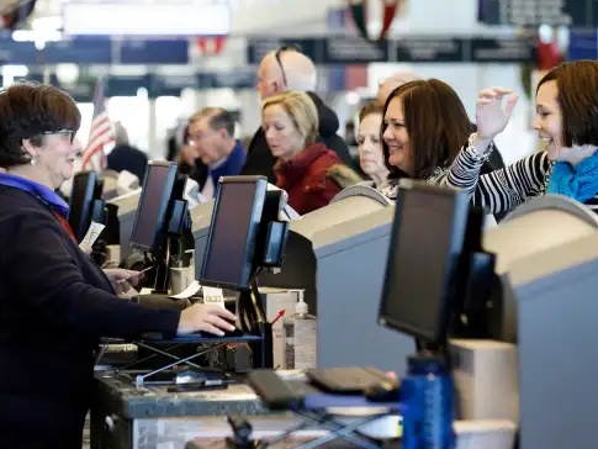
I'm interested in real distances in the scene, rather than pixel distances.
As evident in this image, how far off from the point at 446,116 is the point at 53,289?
1425 mm

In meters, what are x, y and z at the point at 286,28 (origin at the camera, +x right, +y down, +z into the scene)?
(-0.28, -4.39, 34.12)

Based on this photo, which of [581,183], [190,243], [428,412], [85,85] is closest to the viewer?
[428,412]

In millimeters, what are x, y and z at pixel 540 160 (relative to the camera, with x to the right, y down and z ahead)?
(753, -198, 4747)

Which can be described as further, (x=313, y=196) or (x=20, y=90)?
(x=313, y=196)

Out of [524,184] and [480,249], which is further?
[524,184]

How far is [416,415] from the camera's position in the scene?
2.96 metres

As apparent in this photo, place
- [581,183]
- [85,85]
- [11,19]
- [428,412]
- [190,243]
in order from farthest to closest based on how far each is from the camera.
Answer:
[85,85] > [11,19] > [190,243] > [581,183] > [428,412]

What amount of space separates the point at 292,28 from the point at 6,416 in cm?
2972

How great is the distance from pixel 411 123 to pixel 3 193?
1.31 m

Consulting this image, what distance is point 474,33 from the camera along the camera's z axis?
76.4ft

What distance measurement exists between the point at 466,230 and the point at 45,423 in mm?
1631

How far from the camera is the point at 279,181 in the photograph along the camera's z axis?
22.1ft

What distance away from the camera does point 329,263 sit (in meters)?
4.04

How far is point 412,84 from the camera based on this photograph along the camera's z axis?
483 centimetres

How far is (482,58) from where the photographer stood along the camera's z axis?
21309 millimetres

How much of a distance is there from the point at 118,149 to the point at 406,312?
1105 centimetres

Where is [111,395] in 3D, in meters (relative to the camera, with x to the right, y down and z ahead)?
(-0.50, 0.46, 4.06)

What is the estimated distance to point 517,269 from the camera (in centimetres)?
304

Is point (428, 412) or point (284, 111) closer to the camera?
point (428, 412)

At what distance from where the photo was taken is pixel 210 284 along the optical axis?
4494 mm

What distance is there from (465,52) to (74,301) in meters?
17.9

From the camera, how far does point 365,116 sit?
6.56 m
